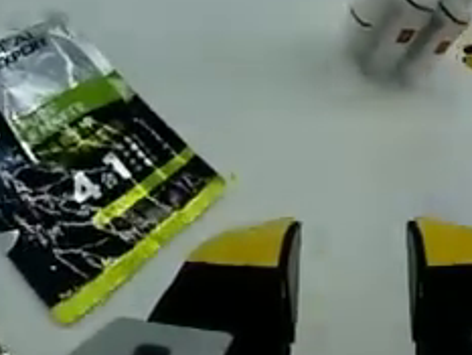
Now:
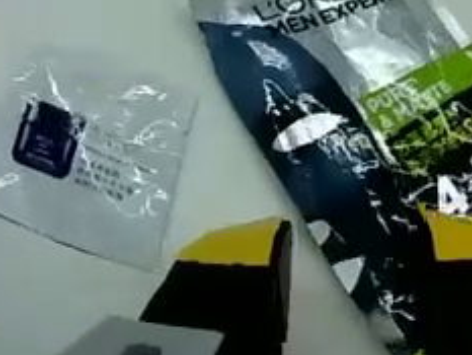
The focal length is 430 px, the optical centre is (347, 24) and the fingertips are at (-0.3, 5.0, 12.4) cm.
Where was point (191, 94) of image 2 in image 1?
out of view
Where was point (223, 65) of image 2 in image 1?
out of view
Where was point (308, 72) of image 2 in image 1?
out of view
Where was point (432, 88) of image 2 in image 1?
[68, 108]
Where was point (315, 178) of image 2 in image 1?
out of view
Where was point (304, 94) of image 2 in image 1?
out of view
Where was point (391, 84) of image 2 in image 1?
[39, 108]
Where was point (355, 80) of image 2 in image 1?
[12, 108]
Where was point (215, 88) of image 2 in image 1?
out of view
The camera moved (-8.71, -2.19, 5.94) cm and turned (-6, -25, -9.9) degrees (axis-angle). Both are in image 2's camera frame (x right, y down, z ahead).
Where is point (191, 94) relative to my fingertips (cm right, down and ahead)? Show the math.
Same point in image 1: out of view, so can't triangulate
Estimated depth ~ 13.0 cm
Right of the camera ~ -5.0 cm
Down from the camera ~ 2.2 cm
From the fingertips = (right, down, depth) - fingertips = (-5.0, 2.2, 13.0) - (-0.3, 5.0, 12.4) = (-4.7, -2.8, 0.6) cm
Would closing now pinch that exact spot? no
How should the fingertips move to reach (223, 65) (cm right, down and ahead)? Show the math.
Same point in image 1: out of view, so can't triangulate
Estimated depth ~ 14.0 cm
Right of the camera ~ -4.2 cm
Down from the camera ~ 1.4 cm
From the fingertips = (right, down, depth) - fingertips = (-4.2, 1.4, 14.0) - (-0.3, 5.0, 12.4) = (-3.9, -3.6, 1.6) cm
Would closing now pinch that exact spot? no
